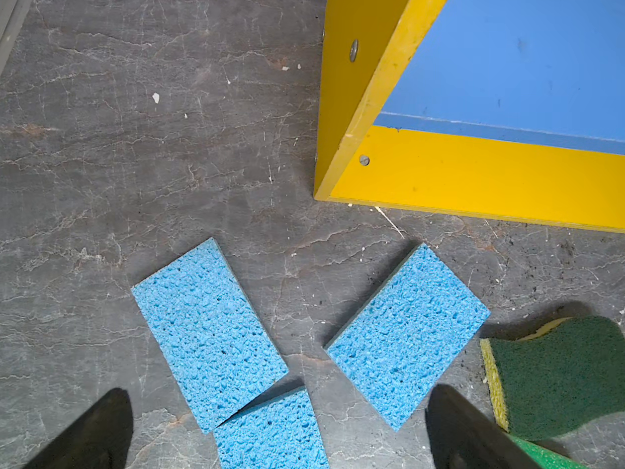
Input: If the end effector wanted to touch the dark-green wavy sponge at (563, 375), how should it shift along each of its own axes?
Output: right by 220 millimetres, then down by 129 millimetres, then forward by 119 millimetres
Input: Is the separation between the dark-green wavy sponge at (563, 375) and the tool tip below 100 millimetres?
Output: no
